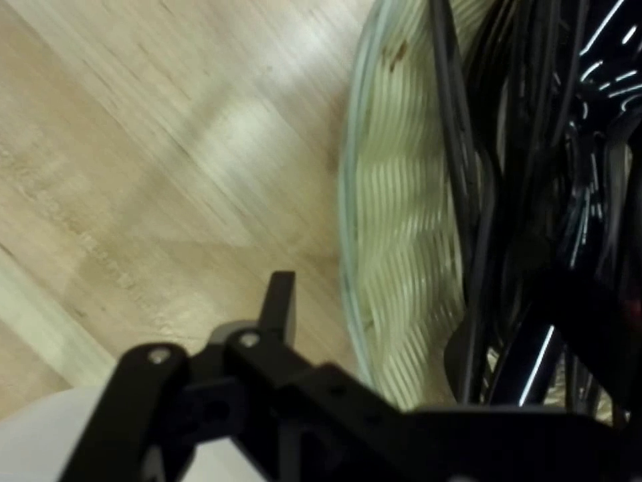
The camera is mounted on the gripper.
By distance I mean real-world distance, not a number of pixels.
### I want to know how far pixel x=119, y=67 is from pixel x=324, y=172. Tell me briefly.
3.5 in or so.

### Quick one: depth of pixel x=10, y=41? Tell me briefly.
It's roughly 7.7 in from the lens.

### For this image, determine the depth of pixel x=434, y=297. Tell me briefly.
I'd estimate 8.1 in.

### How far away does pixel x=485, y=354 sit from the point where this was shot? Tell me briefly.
6.9 in.

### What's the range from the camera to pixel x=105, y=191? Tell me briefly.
Estimated at 8.2 in.

